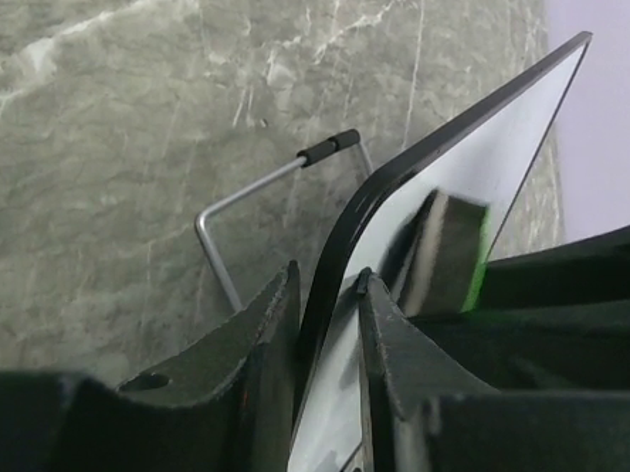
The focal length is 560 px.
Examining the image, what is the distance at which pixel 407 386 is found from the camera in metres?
0.076

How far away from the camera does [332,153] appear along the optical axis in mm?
358

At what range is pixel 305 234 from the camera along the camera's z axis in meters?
0.334

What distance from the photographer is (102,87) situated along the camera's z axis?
24.0cm

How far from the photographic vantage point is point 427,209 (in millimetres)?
159

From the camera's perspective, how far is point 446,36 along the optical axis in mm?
506

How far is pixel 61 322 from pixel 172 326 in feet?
0.167

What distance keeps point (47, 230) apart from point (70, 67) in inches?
2.65

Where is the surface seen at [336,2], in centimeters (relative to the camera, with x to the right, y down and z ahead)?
(1.5, -16.1, 37.5)

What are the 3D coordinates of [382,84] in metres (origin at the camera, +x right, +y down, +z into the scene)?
(0.051, -0.115, 0.413)

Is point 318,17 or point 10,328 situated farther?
point 318,17

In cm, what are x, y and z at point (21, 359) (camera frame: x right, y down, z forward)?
(-10.6, 4.5, 21.0)

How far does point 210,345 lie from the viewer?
95 millimetres

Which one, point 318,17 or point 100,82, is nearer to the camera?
point 100,82

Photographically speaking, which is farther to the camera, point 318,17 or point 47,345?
point 318,17

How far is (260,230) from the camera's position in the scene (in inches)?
12.04

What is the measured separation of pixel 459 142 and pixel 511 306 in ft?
0.179

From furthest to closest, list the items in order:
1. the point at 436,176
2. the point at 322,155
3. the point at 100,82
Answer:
the point at 322,155 > the point at 100,82 > the point at 436,176

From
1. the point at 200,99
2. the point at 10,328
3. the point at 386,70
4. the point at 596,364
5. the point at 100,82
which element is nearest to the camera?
the point at 596,364

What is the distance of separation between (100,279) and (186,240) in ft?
0.153

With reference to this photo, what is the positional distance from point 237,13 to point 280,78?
44 mm

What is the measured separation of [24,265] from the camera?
212mm

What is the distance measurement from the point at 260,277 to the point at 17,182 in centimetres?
13.0
